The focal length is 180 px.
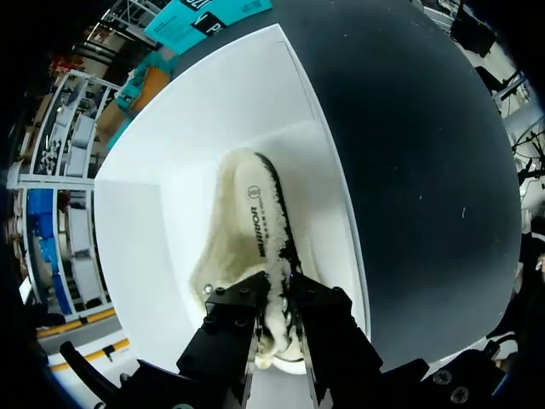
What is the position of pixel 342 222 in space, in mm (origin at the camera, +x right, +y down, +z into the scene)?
(71, 15, 187)

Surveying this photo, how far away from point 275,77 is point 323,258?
18.5 centimetres

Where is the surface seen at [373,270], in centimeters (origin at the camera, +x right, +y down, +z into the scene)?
(10.9, 6.9, 17.5)

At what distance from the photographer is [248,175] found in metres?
0.13

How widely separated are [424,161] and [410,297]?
0.17m

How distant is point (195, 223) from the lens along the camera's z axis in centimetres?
25.4

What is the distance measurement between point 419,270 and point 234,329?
8.26 inches

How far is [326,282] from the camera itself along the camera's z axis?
192mm

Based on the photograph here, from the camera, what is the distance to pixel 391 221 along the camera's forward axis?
6.70 inches

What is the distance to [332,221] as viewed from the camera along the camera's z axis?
191 mm

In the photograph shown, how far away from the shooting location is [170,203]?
0.901 ft

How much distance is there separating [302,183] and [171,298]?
0.959 ft

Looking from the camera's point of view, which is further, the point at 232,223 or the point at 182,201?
the point at 182,201

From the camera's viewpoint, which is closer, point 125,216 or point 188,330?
point 125,216

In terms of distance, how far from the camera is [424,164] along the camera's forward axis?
0.505 ft

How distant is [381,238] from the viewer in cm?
17.4

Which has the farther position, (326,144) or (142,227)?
(142,227)

